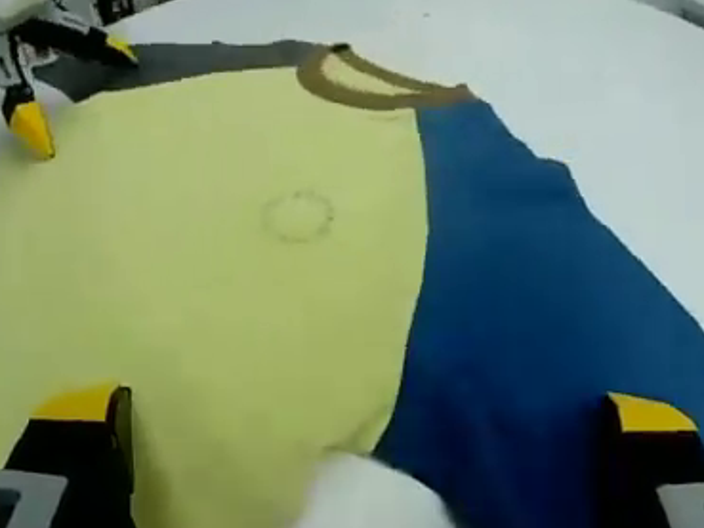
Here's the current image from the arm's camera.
* **the spot at column 407, row 6 or the spot at column 414, row 286 nearer camera:** the spot at column 414, row 286
* **proximity winner the spot at column 603, row 313 vs the spot at column 254, row 448:** the spot at column 254, row 448
* **distance from camera to the spot at column 456, row 311:** 14 cm
* **the spot at column 525, row 395 range from camera:** 12 cm
* **the spot at column 317, row 376 camera range:** 13 cm
* **measured distance the spot at column 317, row 376 to the spot at column 603, row 313:** 11 cm
